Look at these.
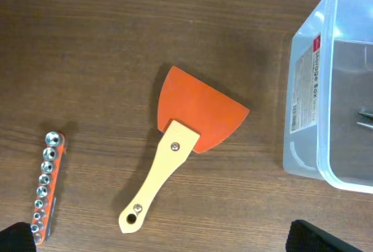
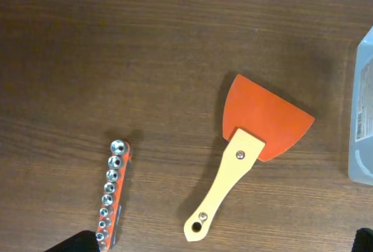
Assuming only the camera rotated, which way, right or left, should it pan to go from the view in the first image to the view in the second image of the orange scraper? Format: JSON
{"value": "left"}
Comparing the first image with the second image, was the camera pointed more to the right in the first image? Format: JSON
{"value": "yes"}
